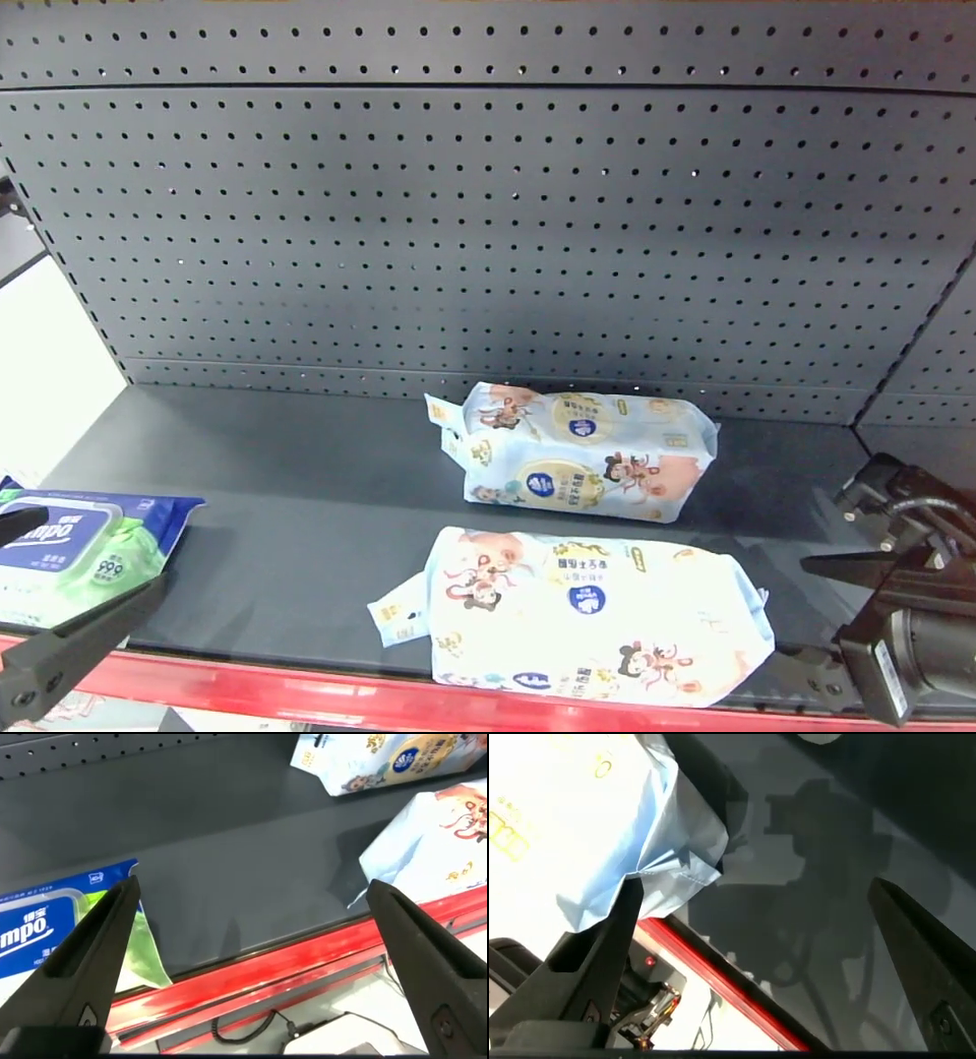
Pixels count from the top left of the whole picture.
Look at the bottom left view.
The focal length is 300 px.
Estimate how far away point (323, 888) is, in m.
0.324
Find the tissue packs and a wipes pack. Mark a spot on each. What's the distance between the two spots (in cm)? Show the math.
Tissue packs: at (459, 833), depth: about 23.8 cm
Wipes pack: at (7, 937), depth: about 23.5 cm
Offset across the image: about 36.9 cm
Depth offset = 23.8 - 23.5 = 0.3 cm
Total distance = sqrt(offset across the image^2 + depth offset^2) = sqrt(36.9^2 + 0.3^2) = 36.9 cm
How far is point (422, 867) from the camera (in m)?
0.258
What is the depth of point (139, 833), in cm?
34.3
